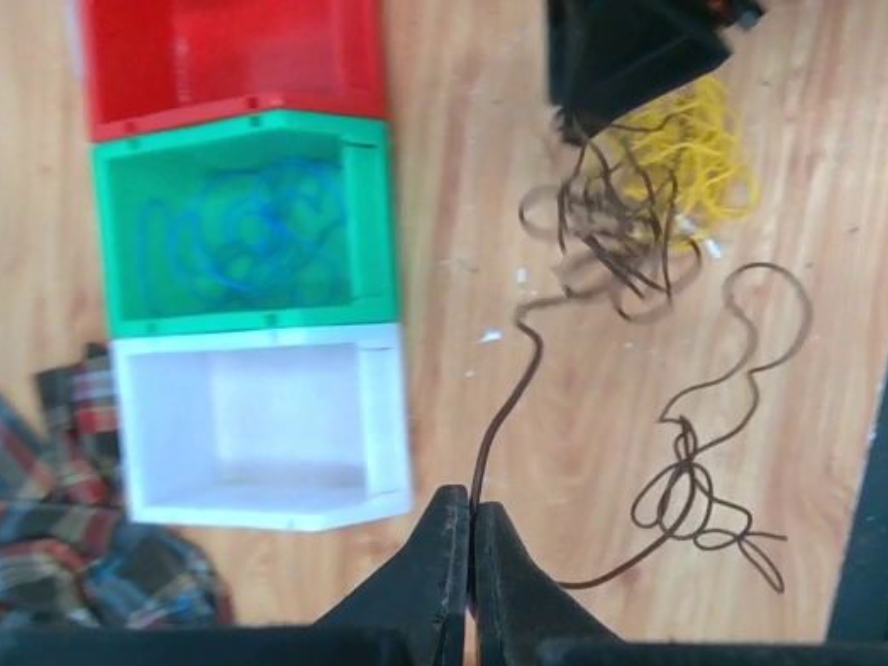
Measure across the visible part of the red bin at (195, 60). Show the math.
Physical size ≈ 18.6 cm
Edge pixels: (86, 71), (382, 53)
Apparent size = √((382 - 86)² + (71 - 53)²) = 297 px
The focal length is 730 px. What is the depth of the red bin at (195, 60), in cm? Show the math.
Distance = focal length · physical size / apparent size = 730 · 18.6 / 297 = 45.7 cm
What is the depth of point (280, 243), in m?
0.502
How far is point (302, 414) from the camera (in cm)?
51.6
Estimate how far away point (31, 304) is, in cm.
58.9
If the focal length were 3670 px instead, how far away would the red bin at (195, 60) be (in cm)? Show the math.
Distance = focal length · physical size / apparent size = 3670 · 18.6 / 297 = 229.8 cm
